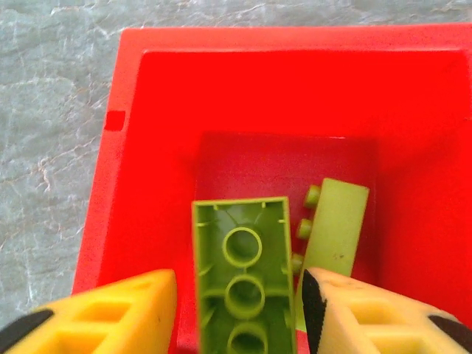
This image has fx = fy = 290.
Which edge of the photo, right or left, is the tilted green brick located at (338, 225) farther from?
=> left
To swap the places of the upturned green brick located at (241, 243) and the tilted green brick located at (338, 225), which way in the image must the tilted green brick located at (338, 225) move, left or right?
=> left
